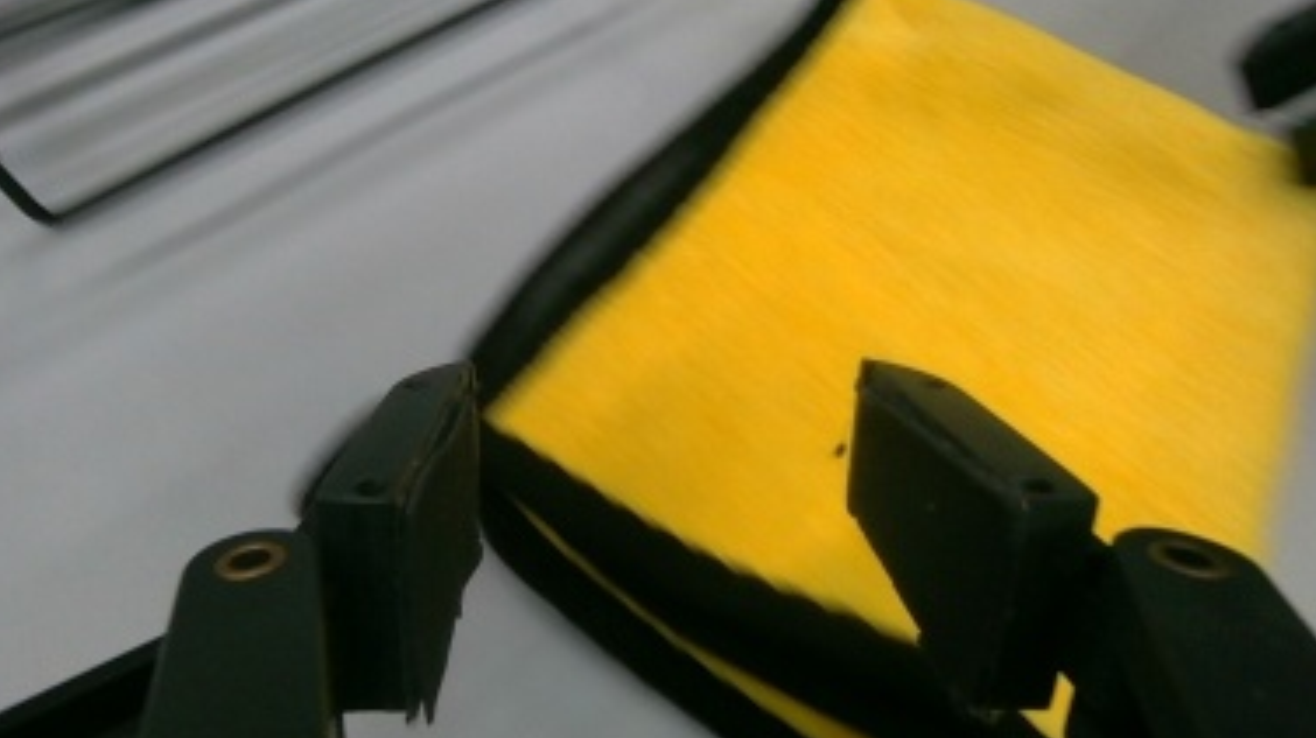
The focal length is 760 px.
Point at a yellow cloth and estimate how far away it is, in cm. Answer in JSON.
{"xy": [985, 218], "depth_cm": 19.9}
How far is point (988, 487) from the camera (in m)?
0.072
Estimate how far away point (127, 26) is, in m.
0.238
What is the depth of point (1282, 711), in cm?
5.0
